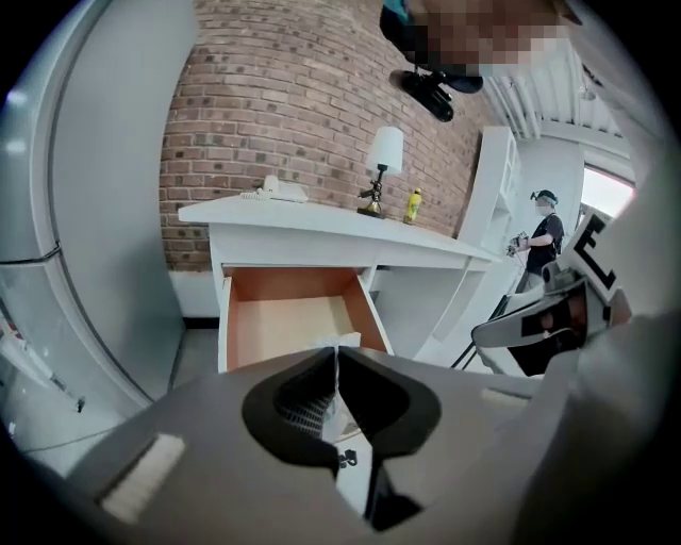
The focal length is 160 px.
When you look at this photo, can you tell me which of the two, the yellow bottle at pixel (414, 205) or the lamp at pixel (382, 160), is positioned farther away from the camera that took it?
yellow bottle
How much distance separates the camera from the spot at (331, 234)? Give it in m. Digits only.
0.283
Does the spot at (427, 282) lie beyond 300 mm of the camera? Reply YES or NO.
YES
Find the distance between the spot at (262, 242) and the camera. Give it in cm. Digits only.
24.6
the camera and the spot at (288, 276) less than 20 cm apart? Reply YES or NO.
NO
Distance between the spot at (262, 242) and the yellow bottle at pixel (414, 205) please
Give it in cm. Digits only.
84.8
